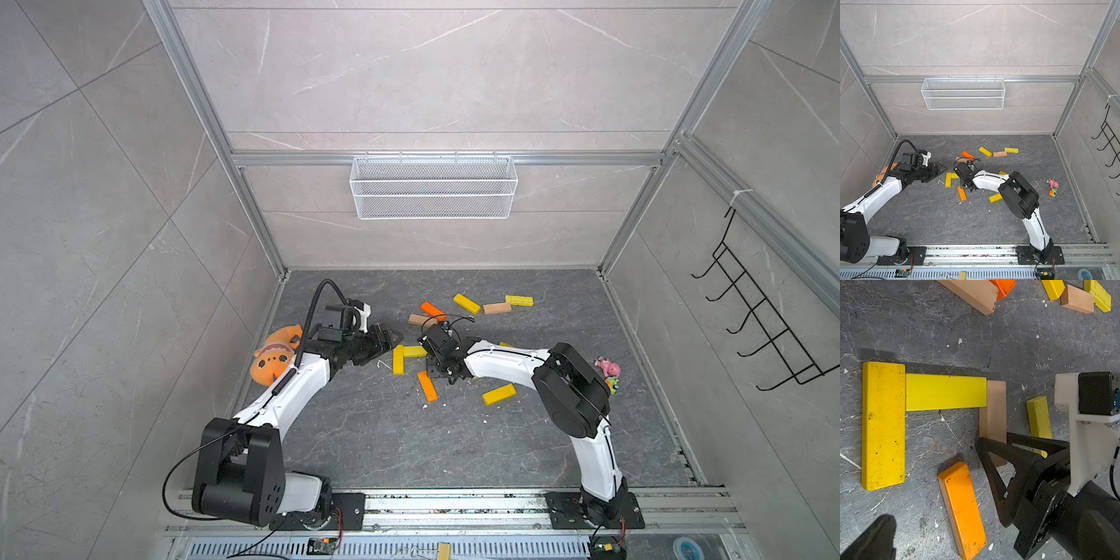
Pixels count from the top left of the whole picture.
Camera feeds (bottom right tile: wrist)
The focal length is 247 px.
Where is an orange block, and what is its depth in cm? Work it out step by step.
Location: (963, 510)
Edge pixels: (951, 466), (974, 556)
Size in pixels = sqrt((974 - 951)**2 + (556 - 466)**2) = 93 px
True size ~ 9.0 cm
Depth = focal length * true size / size in pixels = 247 * 9.0 / 93 = 23.9 cm
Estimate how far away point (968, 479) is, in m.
0.242
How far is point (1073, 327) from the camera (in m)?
0.417
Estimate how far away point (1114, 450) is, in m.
0.184
